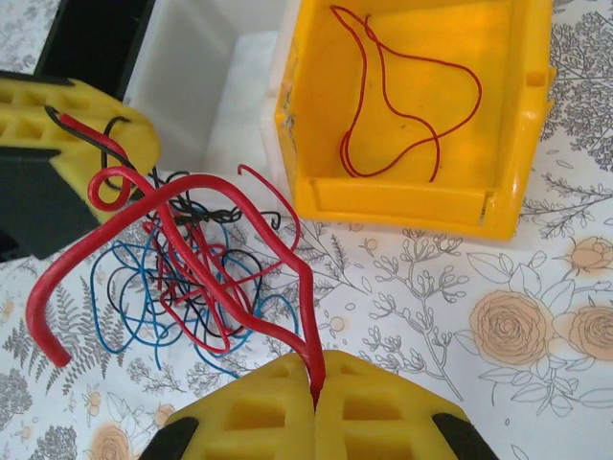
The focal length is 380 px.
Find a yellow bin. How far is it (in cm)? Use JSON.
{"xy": [496, 38], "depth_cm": 23.9}
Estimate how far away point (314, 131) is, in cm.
21.7
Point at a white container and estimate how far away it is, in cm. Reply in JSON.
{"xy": [205, 81], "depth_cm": 30.3}
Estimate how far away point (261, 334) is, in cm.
25.3
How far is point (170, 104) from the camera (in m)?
0.272
